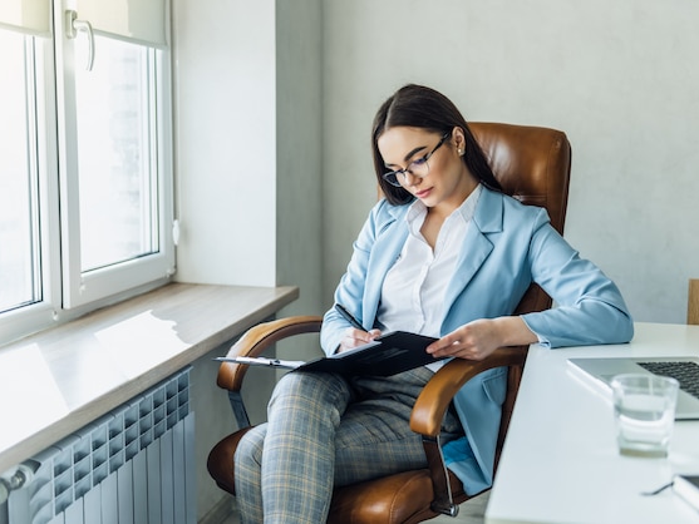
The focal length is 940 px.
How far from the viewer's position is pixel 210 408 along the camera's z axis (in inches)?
103

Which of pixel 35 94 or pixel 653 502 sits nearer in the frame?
pixel 653 502

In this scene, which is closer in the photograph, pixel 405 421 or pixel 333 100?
pixel 405 421

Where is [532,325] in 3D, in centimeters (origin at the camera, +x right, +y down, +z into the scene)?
(35, 12, 181)

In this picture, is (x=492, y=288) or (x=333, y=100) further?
(x=333, y=100)

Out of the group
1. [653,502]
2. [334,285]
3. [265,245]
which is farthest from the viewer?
[334,285]

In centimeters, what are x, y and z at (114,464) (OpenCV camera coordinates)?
(-47, 41, 187)

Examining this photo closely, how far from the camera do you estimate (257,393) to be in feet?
9.51

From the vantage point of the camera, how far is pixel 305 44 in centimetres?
303

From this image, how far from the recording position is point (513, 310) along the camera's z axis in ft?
7.08

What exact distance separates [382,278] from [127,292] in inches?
32.2

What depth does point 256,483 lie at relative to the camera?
5.93ft

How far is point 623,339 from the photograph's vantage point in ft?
5.96

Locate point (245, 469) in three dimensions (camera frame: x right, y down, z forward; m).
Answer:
(-0.20, 0.40, 1.82)

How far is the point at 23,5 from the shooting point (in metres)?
2.04

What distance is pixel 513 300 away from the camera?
2107 mm

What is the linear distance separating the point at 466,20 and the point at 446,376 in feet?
5.65

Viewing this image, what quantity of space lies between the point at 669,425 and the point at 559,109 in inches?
82.5

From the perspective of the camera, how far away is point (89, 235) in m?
2.41

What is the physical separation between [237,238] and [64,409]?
129 cm

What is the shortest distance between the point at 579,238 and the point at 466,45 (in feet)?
2.45

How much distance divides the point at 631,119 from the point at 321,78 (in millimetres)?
1045

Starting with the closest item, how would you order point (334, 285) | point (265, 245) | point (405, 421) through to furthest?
1. point (405, 421)
2. point (265, 245)
3. point (334, 285)
